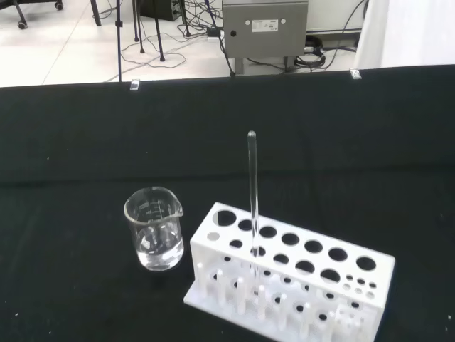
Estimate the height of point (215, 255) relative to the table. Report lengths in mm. Its height is 67mm.
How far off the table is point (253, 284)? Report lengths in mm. It's 21mm up.
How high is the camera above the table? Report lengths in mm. It's 494mm up.
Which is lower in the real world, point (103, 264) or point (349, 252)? It's point (103, 264).
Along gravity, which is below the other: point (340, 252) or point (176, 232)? Point (176, 232) is lower.
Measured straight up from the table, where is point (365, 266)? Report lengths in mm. Its height is 75mm.
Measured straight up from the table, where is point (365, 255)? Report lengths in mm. Its height is 88mm.
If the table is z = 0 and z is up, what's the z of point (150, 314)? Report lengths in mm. Its height is 0mm.
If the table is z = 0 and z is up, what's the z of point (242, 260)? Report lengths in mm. Its height is 81mm.
